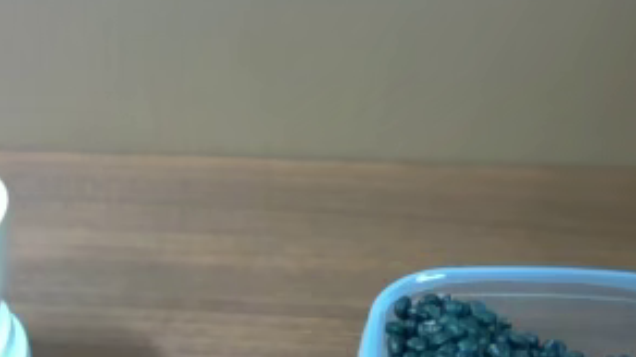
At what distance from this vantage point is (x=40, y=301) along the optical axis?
45.8 cm

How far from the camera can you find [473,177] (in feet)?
1.96

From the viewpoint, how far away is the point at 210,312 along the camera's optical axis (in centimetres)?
44.0

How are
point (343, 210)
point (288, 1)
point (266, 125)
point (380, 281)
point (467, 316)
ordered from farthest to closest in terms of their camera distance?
point (266, 125)
point (288, 1)
point (343, 210)
point (380, 281)
point (467, 316)

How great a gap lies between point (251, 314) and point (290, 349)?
0.140ft

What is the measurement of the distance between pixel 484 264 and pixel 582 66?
8.47 inches

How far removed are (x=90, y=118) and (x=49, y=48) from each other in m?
0.07

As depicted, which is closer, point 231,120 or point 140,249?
point 140,249

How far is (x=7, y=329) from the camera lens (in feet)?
1.22

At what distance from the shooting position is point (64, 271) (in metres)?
0.49

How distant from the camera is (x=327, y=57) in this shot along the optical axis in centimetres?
60.3

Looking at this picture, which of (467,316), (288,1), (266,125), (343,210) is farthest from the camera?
(266,125)

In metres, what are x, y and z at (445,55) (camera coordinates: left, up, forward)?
(-0.109, 0.104, 0.589)

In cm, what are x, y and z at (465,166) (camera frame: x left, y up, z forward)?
(-13.3, 1.1, 62.1)

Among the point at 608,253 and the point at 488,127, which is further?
the point at 488,127

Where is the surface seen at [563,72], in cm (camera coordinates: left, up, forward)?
(-20.9, 9.0, 58.1)

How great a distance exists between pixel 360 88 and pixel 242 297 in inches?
9.27

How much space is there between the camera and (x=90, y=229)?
536 millimetres

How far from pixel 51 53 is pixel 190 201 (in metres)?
0.19

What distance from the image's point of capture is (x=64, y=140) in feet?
2.20

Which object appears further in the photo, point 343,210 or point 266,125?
point 266,125

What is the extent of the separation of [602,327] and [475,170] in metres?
0.29

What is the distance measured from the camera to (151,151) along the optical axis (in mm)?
662
